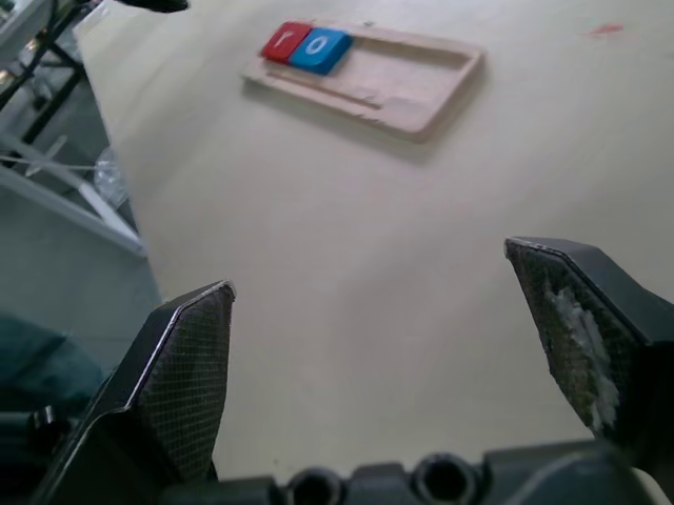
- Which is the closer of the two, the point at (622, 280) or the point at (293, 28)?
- The point at (622, 280)
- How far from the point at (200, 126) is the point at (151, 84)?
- Approximately 118 mm
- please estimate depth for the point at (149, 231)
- Approximately 259 mm
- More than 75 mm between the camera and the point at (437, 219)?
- Yes
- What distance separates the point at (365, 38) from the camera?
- Approximately 255 mm
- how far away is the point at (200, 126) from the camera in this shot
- Approximately 295 mm
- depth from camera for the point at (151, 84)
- Approximately 369 mm
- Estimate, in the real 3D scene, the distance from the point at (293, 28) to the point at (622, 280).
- Approximately 285 mm
